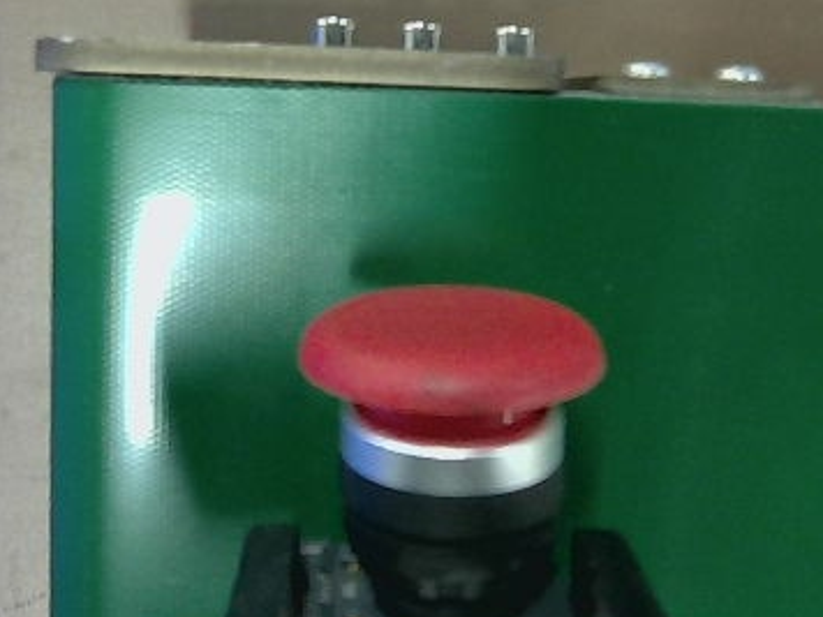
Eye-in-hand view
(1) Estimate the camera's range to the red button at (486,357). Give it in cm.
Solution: 13.6 cm.
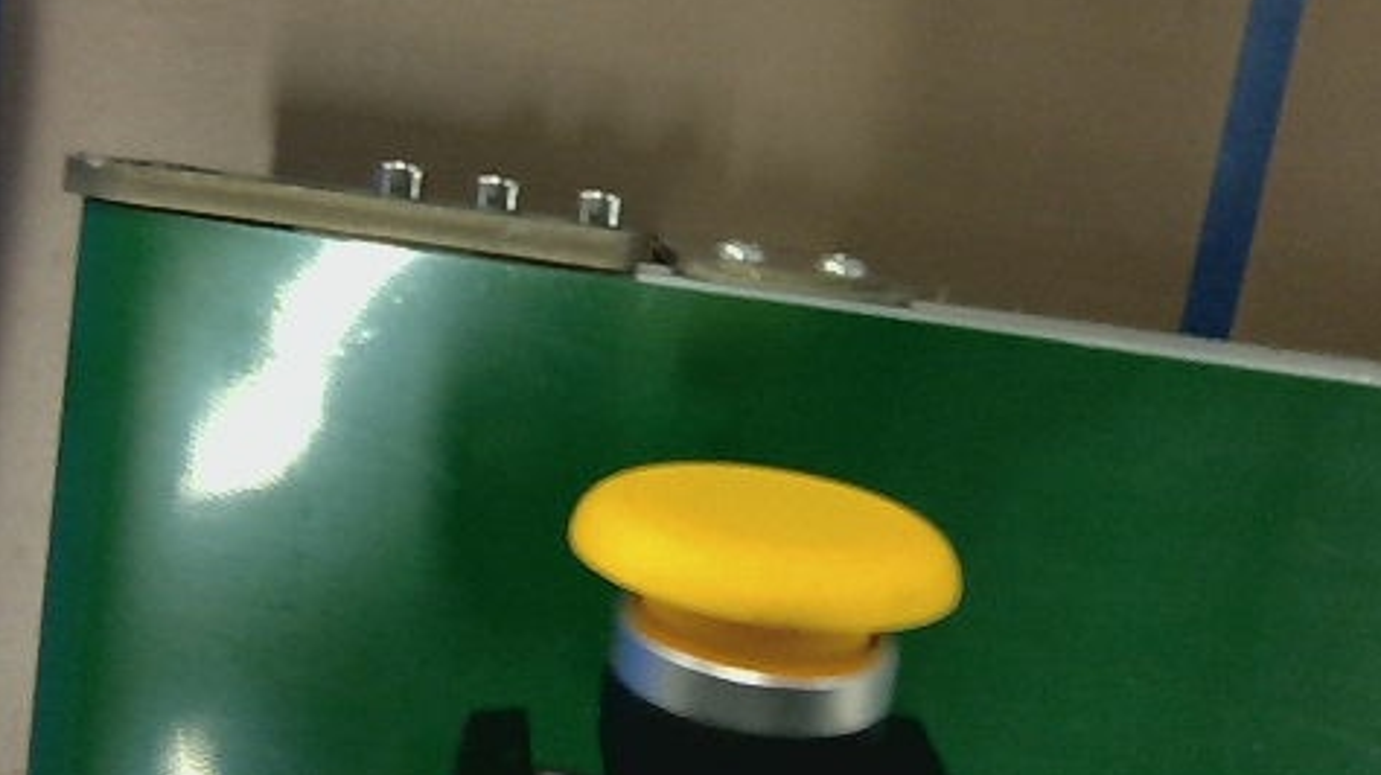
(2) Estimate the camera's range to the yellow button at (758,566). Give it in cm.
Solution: 14.0 cm.
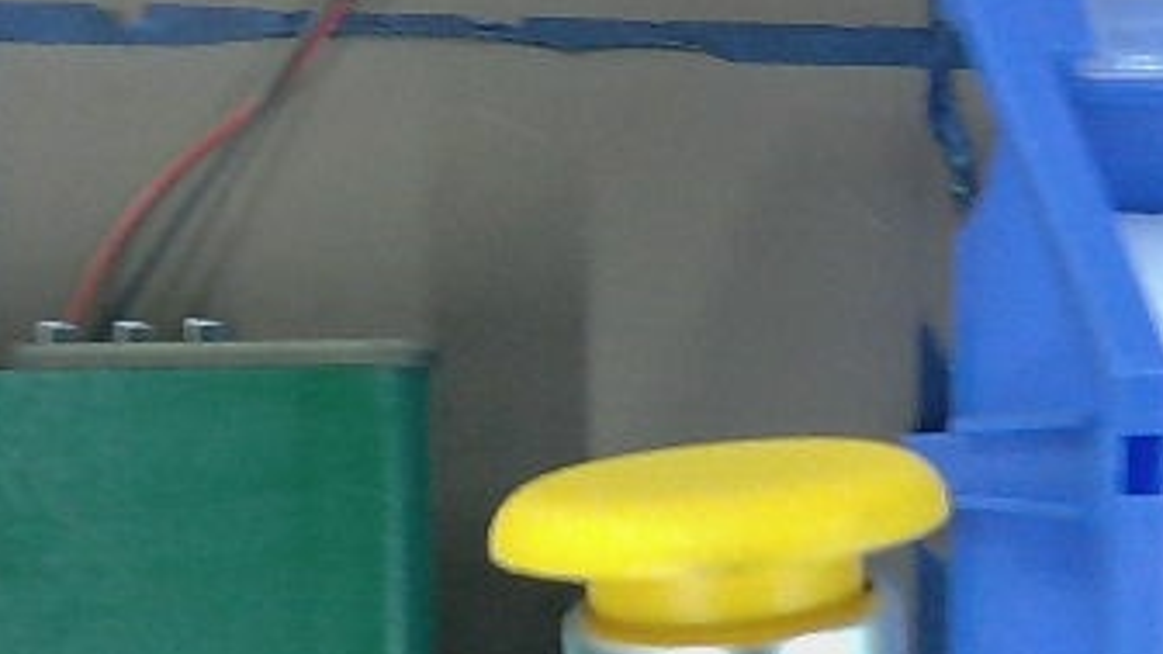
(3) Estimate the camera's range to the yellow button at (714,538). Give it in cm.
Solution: 13.0 cm.
